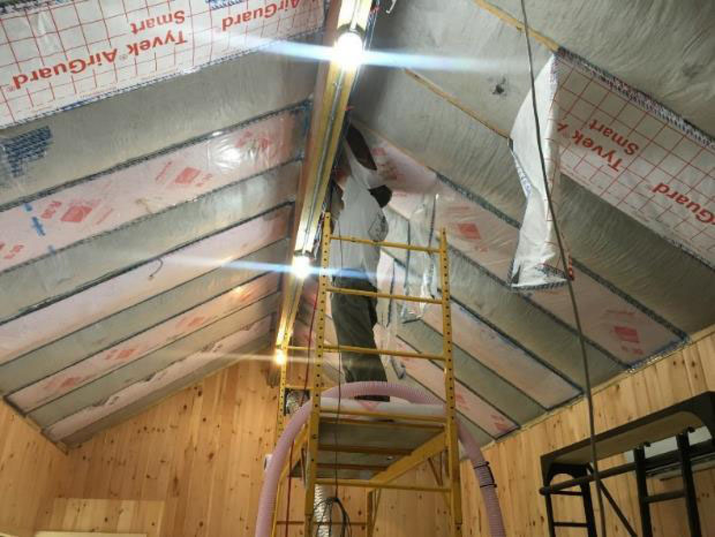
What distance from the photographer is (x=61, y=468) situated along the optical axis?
18.0 feet

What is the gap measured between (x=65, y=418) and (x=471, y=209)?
4.13 meters

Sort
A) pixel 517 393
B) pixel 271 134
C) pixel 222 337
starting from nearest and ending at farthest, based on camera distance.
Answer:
pixel 271 134
pixel 517 393
pixel 222 337

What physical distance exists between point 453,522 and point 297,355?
4.81 metres

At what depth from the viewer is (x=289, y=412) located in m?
4.90

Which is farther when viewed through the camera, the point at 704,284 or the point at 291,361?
the point at 291,361

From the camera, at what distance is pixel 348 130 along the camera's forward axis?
296cm

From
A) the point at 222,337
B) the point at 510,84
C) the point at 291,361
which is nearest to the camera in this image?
the point at 510,84

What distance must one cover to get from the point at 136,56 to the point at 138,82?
15cm

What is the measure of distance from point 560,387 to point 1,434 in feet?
12.9

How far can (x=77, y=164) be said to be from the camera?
2385mm

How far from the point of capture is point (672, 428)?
2135 mm

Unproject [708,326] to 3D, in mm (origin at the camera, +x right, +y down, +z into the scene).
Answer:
(1672, 275, 2652)

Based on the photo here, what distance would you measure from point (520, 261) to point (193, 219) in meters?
2.01

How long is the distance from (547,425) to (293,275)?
2140 millimetres

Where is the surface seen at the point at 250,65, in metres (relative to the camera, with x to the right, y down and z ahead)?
(-0.46, -0.87, 2.39)

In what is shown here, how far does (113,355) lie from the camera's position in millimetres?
4340

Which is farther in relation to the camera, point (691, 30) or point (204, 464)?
point (204, 464)

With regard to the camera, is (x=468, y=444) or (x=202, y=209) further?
(x=202, y=209)

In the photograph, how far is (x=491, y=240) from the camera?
3.04 meters

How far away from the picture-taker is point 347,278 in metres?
2.97

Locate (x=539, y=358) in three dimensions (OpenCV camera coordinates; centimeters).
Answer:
(118, 58, 360)

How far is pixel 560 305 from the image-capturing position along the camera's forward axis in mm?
3105
